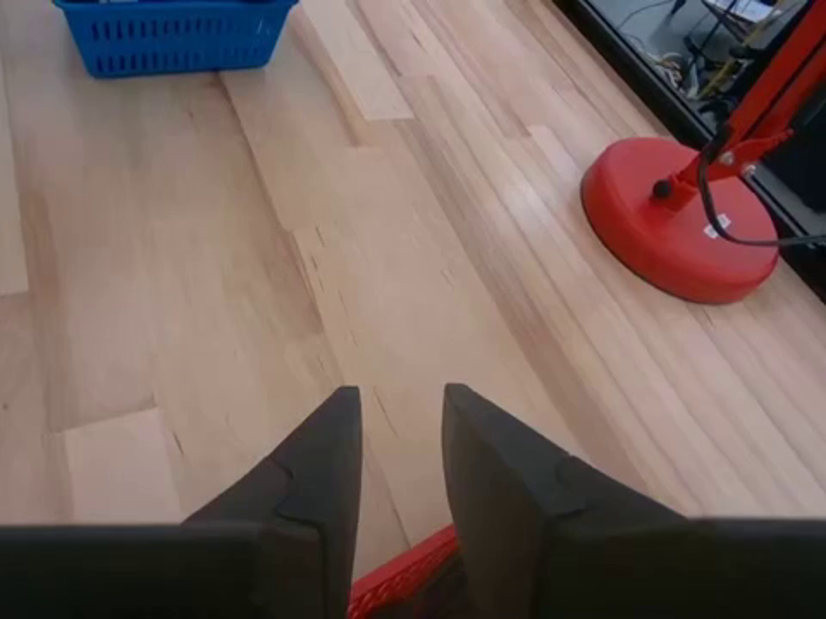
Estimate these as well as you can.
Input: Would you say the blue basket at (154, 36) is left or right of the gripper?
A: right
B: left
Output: B
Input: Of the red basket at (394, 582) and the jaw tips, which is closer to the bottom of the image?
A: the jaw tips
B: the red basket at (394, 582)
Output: B
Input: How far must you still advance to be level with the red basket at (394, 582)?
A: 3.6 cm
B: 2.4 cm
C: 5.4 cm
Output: C
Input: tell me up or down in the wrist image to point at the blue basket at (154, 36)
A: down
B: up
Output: B
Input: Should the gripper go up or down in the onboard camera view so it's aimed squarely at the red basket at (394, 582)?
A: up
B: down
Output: B
